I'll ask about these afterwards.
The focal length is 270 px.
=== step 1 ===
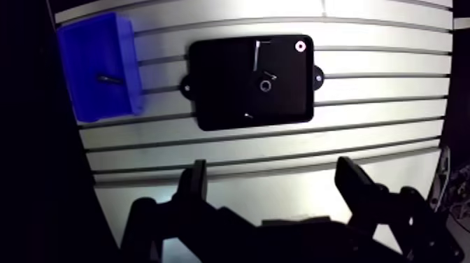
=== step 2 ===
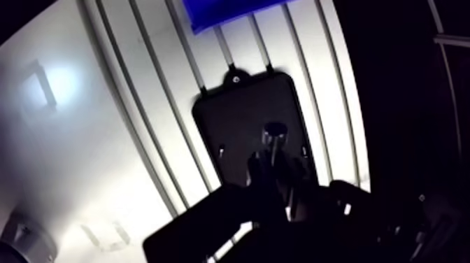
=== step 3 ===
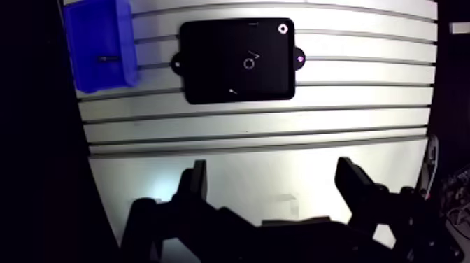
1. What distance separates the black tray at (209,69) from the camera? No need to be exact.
~47 cm.
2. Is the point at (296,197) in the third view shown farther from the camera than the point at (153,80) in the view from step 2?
Yep.
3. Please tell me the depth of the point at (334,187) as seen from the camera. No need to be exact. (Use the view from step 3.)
~56 cm.
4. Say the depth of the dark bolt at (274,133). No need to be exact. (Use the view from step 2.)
~16 cm.
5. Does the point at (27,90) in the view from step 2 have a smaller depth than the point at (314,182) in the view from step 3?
Yep.
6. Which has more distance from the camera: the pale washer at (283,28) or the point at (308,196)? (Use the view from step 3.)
The point at (308,196).
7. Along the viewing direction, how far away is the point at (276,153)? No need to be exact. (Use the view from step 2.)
~16 cm.
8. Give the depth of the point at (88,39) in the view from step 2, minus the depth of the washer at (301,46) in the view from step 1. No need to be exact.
-7 cm.
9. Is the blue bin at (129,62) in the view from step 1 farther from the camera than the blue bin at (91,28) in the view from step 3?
Nope.
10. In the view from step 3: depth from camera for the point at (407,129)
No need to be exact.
~52 cm.
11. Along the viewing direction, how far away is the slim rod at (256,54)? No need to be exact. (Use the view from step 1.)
~41 cm.
